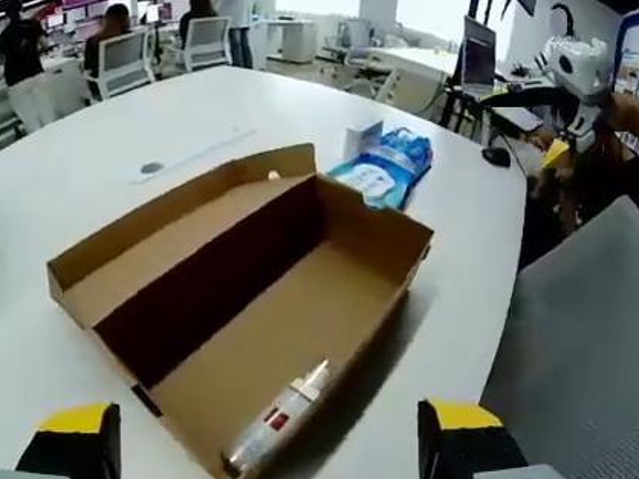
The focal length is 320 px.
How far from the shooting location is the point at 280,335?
0.307 m

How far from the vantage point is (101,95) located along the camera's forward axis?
1.947 meters

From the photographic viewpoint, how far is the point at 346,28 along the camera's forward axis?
3.631m

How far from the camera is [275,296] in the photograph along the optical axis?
1.121ft

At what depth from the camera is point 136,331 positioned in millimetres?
223

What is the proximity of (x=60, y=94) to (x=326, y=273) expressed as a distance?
3099 mm

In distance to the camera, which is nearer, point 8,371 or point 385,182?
point 8,371

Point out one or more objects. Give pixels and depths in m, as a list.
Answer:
- small white carton (363, 135): 0.571 m

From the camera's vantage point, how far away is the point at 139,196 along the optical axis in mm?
448

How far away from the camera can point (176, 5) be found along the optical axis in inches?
116.96

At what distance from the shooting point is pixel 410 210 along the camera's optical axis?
50.3cm

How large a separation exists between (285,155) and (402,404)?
0.314m

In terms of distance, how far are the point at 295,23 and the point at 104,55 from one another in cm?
308.1

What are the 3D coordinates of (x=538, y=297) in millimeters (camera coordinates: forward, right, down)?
(362, 304, 71)

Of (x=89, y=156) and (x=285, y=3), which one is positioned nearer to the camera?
(x=89, y=156)

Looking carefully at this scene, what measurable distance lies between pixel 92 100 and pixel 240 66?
1.769m

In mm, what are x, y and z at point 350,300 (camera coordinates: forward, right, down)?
(351, 35, 67)

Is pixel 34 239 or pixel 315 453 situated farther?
pixel 34 239
